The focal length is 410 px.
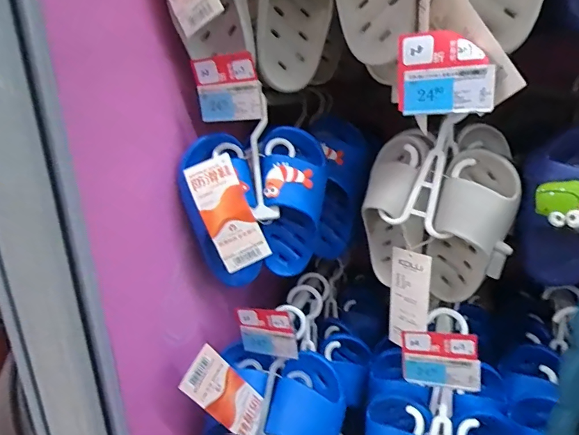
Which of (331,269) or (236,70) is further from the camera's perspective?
(331,269)

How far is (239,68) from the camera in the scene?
0.458 meters

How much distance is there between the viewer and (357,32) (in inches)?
17.96

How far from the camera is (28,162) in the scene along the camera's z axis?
0.433 meters

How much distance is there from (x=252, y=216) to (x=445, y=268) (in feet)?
0.903

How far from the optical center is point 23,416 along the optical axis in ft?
1.923

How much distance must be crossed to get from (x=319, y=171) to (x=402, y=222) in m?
0.124

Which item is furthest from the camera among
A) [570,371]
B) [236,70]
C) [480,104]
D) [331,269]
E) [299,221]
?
[331,269]

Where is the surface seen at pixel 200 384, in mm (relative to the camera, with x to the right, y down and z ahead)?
(-105, 196, 486)

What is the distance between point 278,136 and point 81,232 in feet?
0.847

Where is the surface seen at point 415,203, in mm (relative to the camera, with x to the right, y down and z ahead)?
(158, -18, 516)

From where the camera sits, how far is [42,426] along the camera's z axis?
1.895ft

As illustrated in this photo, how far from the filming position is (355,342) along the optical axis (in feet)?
2.256

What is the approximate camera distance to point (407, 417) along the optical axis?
553mm

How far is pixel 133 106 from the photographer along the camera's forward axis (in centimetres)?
51.9

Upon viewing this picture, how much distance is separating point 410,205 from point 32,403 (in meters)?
0.581

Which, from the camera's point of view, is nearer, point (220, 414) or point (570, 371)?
point (570, 371)

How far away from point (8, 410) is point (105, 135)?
423mm

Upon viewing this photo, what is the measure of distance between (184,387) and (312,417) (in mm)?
189

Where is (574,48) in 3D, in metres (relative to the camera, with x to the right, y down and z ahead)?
(0.444, -0.262, 0.636)

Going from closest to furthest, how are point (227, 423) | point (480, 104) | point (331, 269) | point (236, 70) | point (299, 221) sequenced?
1. point (480, 104)
2. point (236, 70)
3. point (227, 423)
4. point (299, 221)
5. point (331, 269)

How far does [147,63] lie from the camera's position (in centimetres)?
48.6
